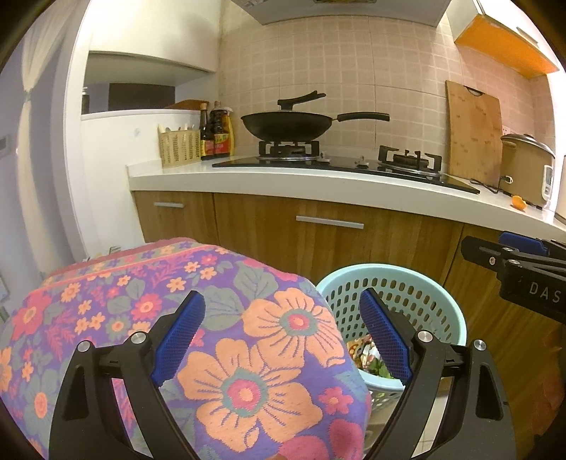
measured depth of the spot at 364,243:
44.3 centimetres
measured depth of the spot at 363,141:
85.6 centimetres
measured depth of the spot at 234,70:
90.0 centimetres
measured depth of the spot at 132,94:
76.4 centimetres
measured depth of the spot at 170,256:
33.7 centimetres
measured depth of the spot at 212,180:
49.9 centimetres
